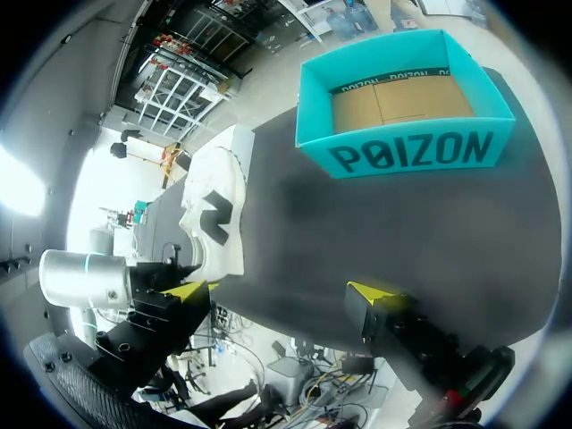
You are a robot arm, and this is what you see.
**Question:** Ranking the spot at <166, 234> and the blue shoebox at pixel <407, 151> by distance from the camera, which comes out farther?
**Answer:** I think the spot at <166, 234>.

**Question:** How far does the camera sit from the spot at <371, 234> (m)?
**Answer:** Maybe 0.352 metres.

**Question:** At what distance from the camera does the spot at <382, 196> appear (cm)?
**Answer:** Maybe 34.9 centimetres.

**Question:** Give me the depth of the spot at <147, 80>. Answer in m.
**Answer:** Around 2.453 metres.

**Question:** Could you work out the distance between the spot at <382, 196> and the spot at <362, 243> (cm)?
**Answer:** Roughly 10.8 centimetres in a straight line.

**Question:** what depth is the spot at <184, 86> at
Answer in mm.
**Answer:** The camera is 3000 millimetres from the spot at <184, 86>.

